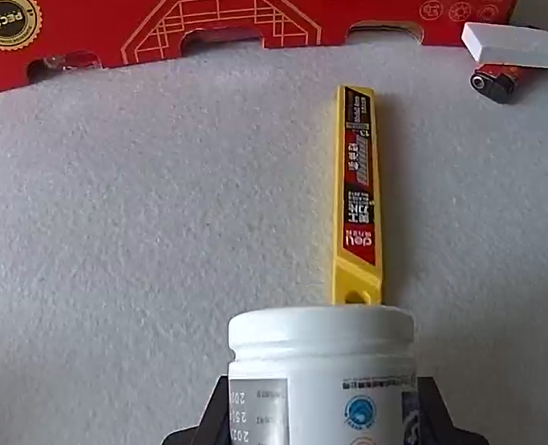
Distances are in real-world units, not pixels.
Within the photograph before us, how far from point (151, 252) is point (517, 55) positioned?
0.590 feet

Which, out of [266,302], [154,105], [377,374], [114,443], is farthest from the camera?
[154,105]

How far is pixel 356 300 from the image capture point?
144 millimetres

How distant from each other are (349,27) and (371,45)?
16 millimetres

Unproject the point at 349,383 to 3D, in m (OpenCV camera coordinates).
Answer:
(0.013, 0.028, 0.083)

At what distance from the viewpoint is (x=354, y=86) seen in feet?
0.64

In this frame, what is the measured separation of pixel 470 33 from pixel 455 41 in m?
0.02

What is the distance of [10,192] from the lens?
177 millimetres

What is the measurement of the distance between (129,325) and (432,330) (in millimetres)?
92

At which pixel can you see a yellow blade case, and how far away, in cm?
(359, 195), 16.0 cm

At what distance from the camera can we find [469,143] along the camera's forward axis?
0.19m

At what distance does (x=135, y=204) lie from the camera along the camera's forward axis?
0.17 metres

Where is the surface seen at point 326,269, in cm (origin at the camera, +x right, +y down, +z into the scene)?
(1.6, 1.5, 15.4)

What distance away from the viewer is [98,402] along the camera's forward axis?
12.9 cm

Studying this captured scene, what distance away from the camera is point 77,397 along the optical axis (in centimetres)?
13.0

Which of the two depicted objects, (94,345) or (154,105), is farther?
(154,105)

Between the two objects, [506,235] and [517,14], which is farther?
[517,14]

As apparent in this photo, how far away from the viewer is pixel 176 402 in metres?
0.13
